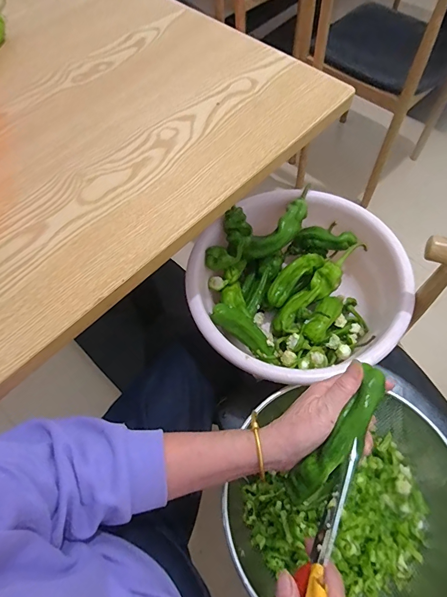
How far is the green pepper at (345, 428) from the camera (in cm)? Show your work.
Edges: (383, 374), (295, 504)
Actual span ≈ 14.8 cm
Span in the image = √((383 − 295)² + (504 − 374)²) = 157 px
Focal length ≈ 380 px
Distance from the camera = focal length × actual span / span in the image = 380 × 14.8 / 157 = 35.8 cm
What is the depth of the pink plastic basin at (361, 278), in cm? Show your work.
Edges: (184, 286), (414, 286)
Actual span ≈ 38.9 cm
Span in the image = 414 − 184 = 230 px
Distance from the camera = focal length × actual span / span in the image = 380 × 38.9 / 230 = 64.3 cm
